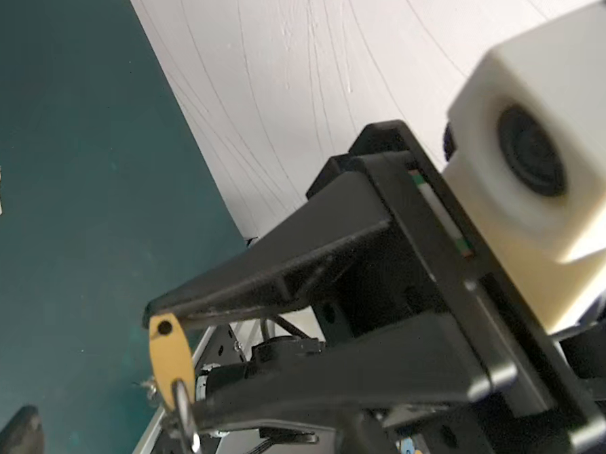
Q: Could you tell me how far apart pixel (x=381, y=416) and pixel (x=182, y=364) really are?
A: 56 millimetres
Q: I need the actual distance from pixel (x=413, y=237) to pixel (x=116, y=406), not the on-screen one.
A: 347 millimetres
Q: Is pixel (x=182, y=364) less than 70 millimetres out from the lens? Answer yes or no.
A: No
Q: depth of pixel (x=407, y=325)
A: 142 millimetres
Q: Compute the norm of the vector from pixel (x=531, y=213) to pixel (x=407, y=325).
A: 49 millimetres
